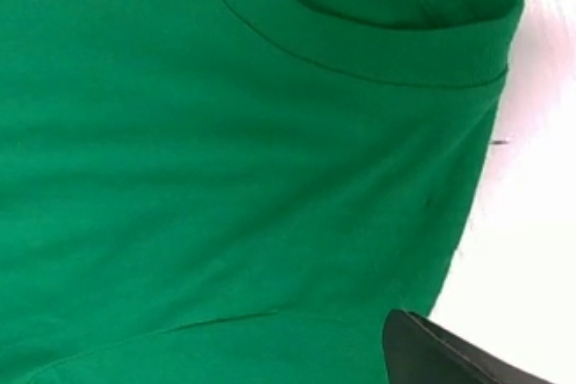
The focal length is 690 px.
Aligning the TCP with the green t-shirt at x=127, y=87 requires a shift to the left.
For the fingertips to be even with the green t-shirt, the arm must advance 13.7 cm.
